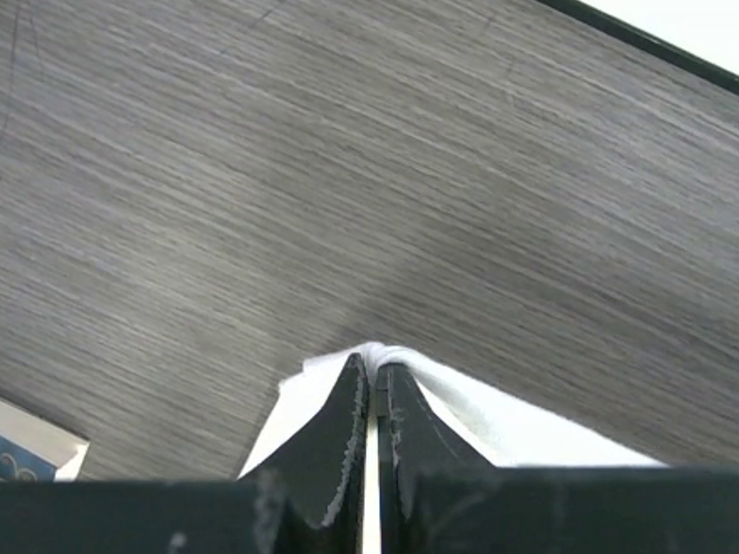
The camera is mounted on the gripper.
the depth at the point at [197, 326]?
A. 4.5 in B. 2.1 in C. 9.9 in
C. 9.9 in
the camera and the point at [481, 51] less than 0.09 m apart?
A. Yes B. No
B. No
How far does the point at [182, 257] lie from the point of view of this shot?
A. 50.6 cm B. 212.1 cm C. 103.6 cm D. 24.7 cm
D. 24.7 cm
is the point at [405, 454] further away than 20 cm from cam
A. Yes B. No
B. No
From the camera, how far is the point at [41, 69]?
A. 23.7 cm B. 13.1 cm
A. 23.7 cm
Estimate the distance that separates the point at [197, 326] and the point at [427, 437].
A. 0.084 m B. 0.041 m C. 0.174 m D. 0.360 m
C. 0.174 m
